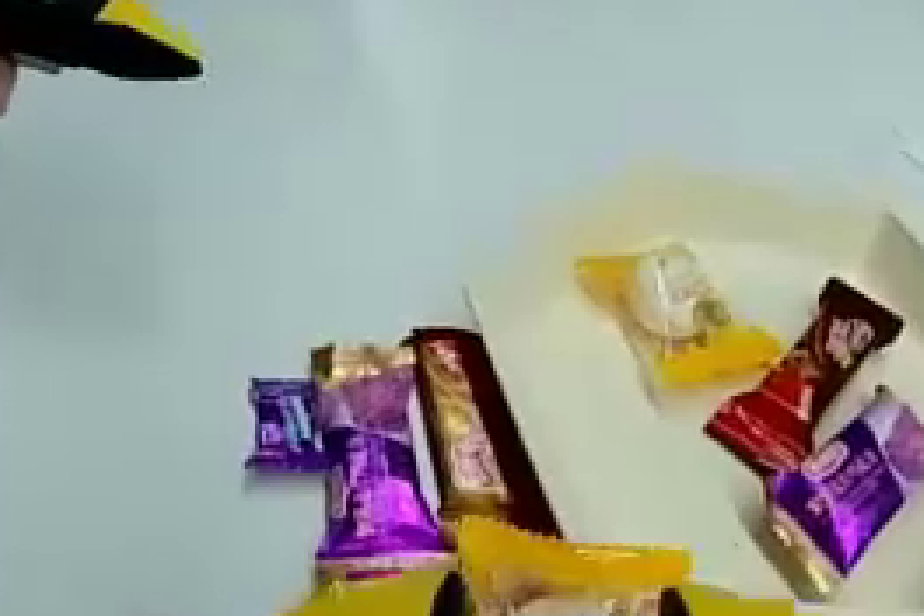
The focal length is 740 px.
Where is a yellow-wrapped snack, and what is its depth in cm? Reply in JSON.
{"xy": [659, 292], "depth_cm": 27.1}
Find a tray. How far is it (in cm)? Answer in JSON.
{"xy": [635, 470], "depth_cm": 23.3}
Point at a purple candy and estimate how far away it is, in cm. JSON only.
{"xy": [859, 477], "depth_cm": 21.4}
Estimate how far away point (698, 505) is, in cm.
22.4
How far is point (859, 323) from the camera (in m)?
0.273
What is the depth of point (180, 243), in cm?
30.4
